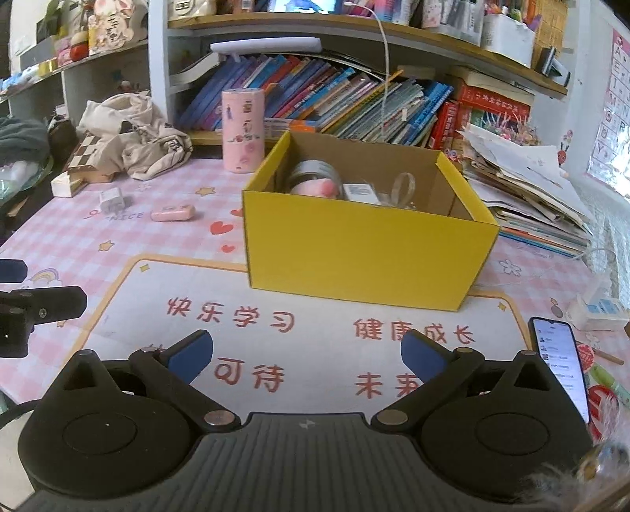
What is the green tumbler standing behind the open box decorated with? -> The tumbler is pink, with small printed decorations.
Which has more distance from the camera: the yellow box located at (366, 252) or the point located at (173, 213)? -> point located at (173, 213)
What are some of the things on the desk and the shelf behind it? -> An open box, books, a tumbler, a phone, papers, a cloth bag
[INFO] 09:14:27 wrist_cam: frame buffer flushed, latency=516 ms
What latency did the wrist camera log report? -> The log reported a latency of 516 ms.
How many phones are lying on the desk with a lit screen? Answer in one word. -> One
